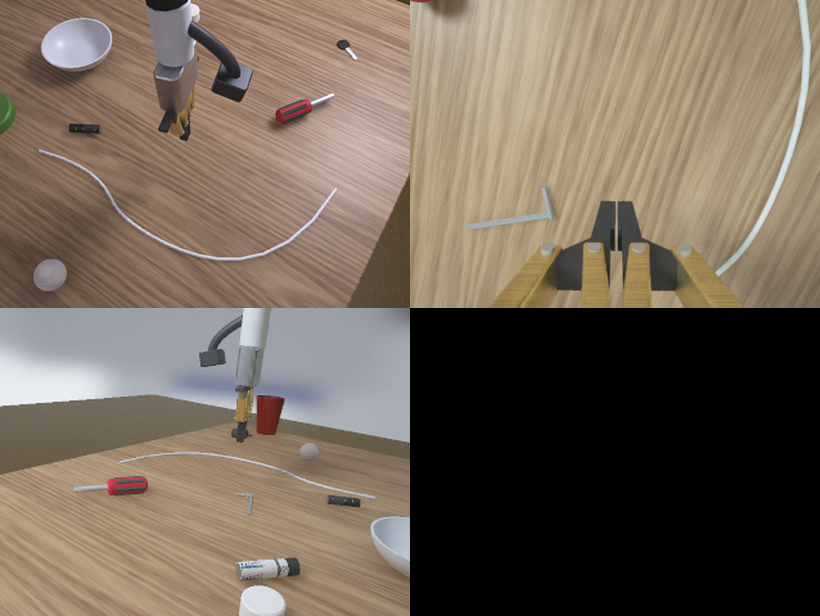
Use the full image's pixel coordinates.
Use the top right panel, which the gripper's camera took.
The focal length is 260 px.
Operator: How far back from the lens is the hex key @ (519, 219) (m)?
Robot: Depth: 0.21 m.
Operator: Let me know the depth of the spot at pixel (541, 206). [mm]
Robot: Its depth is about 208 mm.
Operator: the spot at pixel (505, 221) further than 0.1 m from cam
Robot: Yes.
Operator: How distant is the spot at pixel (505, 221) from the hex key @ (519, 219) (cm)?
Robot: It comes to 1 cm.
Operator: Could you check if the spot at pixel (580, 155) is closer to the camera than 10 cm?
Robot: No.
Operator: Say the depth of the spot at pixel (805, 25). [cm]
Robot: About 17 cm from the camera.
